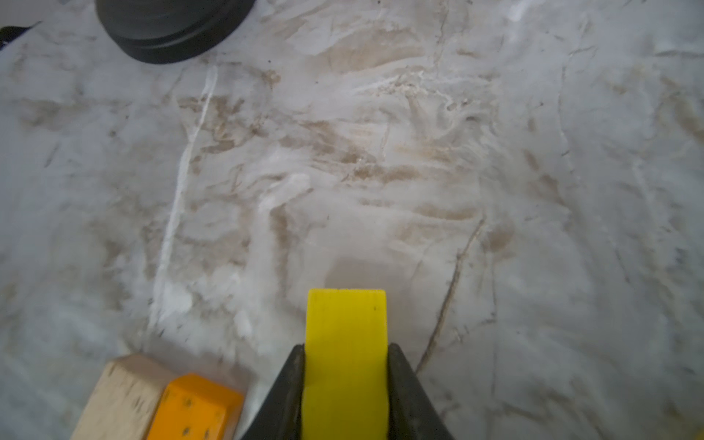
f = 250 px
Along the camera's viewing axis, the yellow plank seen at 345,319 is 9.1 cm out.
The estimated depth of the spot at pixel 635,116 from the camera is 11.6 cm.
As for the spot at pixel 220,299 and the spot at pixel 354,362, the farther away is the spot at pixel 220,299.
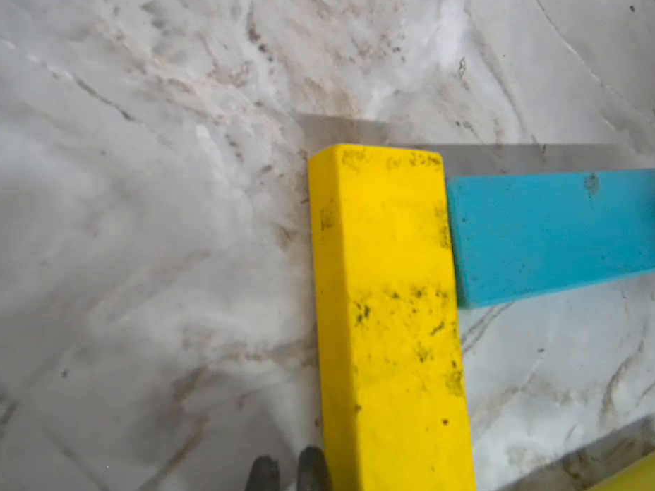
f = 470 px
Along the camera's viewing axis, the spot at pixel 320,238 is 10.7 cm out.
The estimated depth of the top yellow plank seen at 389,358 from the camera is 10.3 cm.
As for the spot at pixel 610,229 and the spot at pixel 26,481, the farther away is the spot at pixel 610,229.
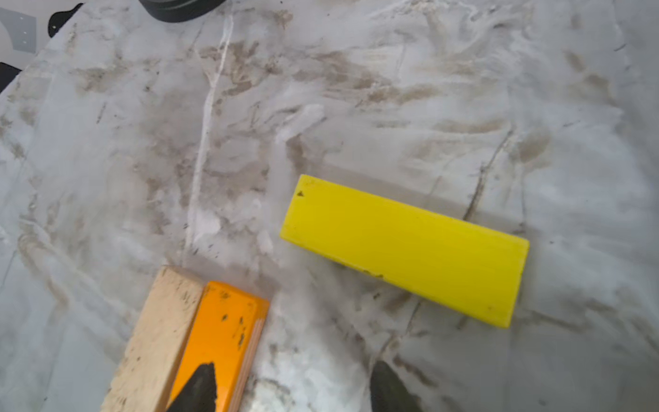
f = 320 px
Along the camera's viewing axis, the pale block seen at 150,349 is 14.1 cm out.
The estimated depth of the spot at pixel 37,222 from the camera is 20.1 cm.
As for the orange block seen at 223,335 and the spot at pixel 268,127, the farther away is the spot at pixel 268,127.
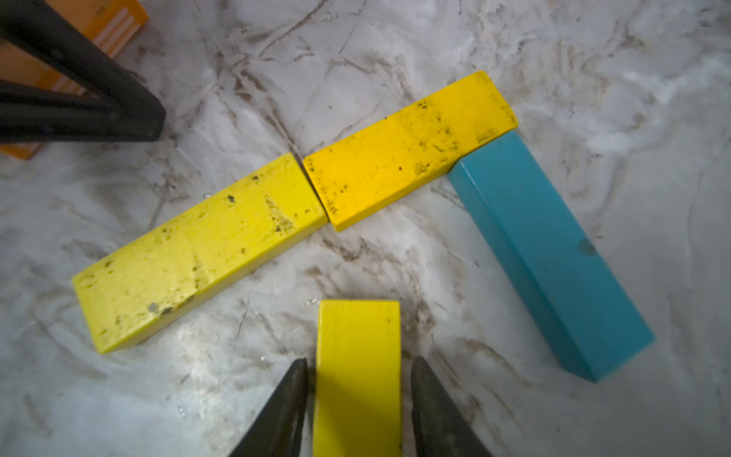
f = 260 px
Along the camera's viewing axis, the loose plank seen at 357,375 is 8.7 cm out.
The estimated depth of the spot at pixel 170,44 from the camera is 13.0 cm.
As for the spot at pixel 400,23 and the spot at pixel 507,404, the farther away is the spot at pixel 400,23.
